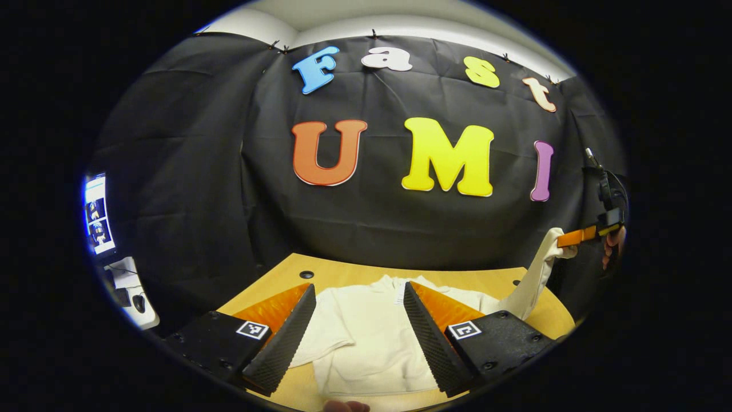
More than 5 inches between the camera and the cream garment at pixel (x=372, y=337)? True or false? true
More than 10 inches between the camera and the desk at pixel (x=343, y=273)? True or false? true
More than 10 inches between the camera and the spot at (x=298, y=109)? True or false? true
More than 50 inches between the camera and the spot at (x=386, y=135)? True or false? false
More than 50 inches between the camera and the spot at (x=484, y=251)? True or false? false
More than 15 inches between the camera and the spot at (x=380, y=110)? True or false? true
